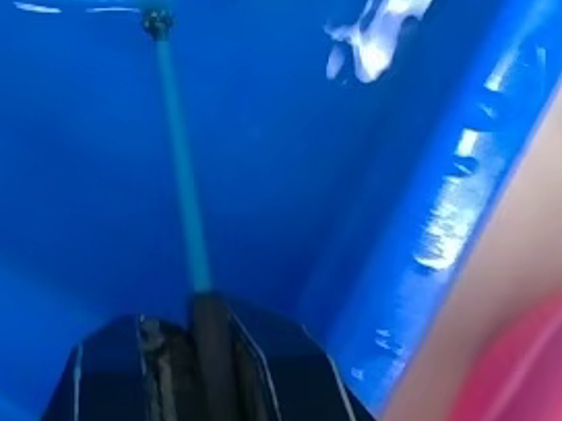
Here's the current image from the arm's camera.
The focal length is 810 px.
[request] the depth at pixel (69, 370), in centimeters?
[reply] 7.1
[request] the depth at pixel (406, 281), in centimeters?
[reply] 9.8
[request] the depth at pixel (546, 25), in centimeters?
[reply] 9.8
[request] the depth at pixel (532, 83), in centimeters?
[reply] 9.8
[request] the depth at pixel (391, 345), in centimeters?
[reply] 9.8
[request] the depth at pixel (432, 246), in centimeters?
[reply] 9.8
